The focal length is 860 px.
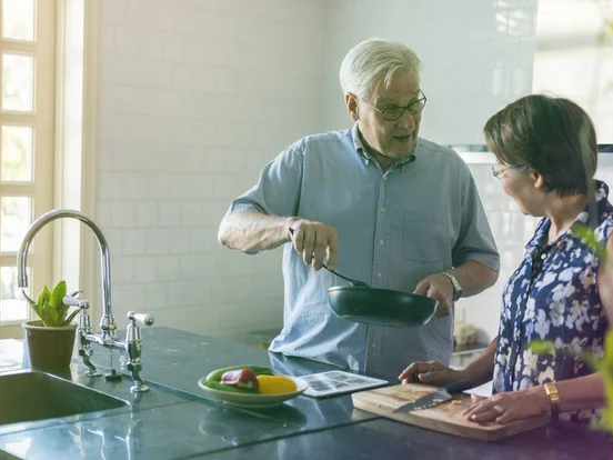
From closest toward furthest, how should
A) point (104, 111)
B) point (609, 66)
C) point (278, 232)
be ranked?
point (278, 232) < point (609, 66) < point (104, 111)

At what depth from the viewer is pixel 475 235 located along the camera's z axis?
288 cm

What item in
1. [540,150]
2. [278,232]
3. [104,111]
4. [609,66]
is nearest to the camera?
[540,150]

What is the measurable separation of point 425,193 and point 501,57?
173 cm

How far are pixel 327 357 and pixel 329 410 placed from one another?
2.12 feet

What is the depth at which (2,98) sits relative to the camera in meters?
4.24

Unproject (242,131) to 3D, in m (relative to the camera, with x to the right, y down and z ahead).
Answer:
(-0.37, -0.56, 4.93)

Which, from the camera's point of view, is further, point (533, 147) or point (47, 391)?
point (47, 391)

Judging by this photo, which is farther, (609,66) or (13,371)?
(609,66)

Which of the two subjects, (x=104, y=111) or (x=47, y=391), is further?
(x=104, y=111)

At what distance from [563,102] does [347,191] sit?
941 mm

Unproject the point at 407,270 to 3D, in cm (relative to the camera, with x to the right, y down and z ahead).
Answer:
(32, 13, 276)

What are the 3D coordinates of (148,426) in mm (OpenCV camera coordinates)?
(-355, 439, 1922)

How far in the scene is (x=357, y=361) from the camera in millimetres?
2693

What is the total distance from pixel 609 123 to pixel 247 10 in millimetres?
2397

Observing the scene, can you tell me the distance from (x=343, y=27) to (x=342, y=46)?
0.37 ft

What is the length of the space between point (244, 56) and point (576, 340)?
337 cm

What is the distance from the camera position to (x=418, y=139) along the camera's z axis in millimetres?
2925

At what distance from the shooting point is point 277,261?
5.16 meters

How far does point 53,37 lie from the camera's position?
4.41m

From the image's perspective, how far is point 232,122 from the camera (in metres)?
4.87

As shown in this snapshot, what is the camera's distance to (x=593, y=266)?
193cm

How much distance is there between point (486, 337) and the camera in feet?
14.1
